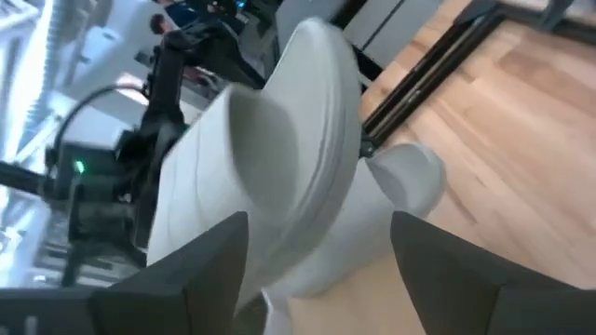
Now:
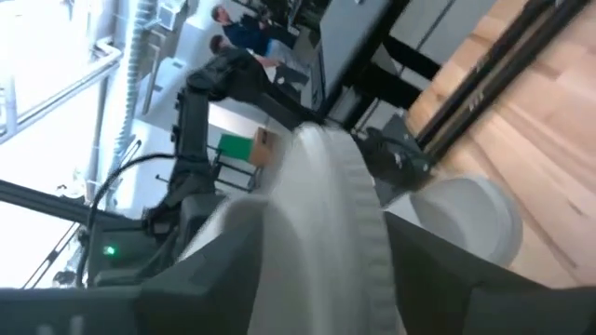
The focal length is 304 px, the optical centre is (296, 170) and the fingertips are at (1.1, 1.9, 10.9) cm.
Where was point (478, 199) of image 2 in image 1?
[417, 160]
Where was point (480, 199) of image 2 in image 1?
[419, 160]
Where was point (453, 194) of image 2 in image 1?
[399, 157]
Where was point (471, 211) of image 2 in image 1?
[412, 170]
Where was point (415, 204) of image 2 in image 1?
[370, 166]
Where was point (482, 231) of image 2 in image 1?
[419, 184]
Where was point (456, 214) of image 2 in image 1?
[400, 173]
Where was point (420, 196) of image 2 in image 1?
[372, 161]
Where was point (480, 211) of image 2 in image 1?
[418, 169]
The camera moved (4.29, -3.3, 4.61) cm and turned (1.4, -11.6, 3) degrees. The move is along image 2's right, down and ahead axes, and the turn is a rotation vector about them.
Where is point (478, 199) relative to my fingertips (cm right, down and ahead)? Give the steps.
In image 1: (417, 160)
Lens distortion: small
Without the rotation = (417, 160) rotated by (-1.4, 11.6, -3) degrees = (495, 158)
Disparity in y = 158 − 199 = -41 px
Pixels from centre = 158 − 170 = -12 px
Depth = (focal length × move down − pixels from centre × move ahead) ÷ disparity = (304 × (-3.3) − (-12) × 4.61) ÷ (-41) = (-1003.2 − (-55.32)) ÷ (-41) = -947.88 ÷ (-41) = 23.1 cm
Right of the camera ≈ 14.0 cm
Down from the camera ≈ 2.3 cm
Offset = (right, down, depth) − fingertips = (14.0, 2.3, 23.1) − (1.1, 1.9, 10.9) = (12.9, 0.4, 12.2) cm
Between the fingers? no
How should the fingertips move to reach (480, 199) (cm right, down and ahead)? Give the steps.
In image 1: (419, 160)
Lens distortion: small
Without the rotation = (419, 160) rotated by (-1.4, 11.6, -3) degrees = (497, 158)
Disparity in y = 158 − 199 = -41 px
Pixels from centre = 158 − 170 = -12 px
Depth = (focal length × move down − pixels from centre × move ahead) ÷ disparity = (304 × (-3.3) − (-12) × 4.61) ÷ (-41) = (-1003.2 − (-55.32)) ÷ (-41) = -947.88 ÷ (-41) = 23.1 cm
Right of the camera ≈ 14.2 cm
Down from the camera ≈ 2.3 cm
Offset = (right, down, depth) − fingertips = (14.2, 2.3, 23.1) − (1.1, 1.9, 10.9) = (13.1, 0.4, 12.2) cm
Between the fingers? no
